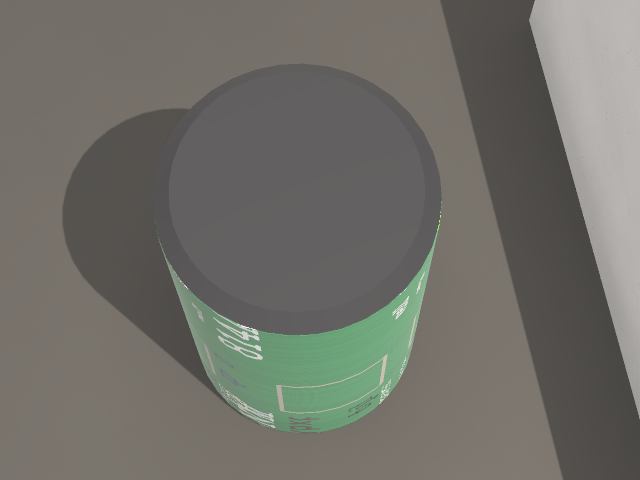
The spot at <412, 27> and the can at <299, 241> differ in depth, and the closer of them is the can at <299, 241>.
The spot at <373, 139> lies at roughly 32.3 cm from the camera.
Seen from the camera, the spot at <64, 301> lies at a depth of 43.8 cm.
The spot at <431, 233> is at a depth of 31.9 cm.
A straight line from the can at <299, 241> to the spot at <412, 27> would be 17.2 cm long.
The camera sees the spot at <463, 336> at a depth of 43.4 cm.
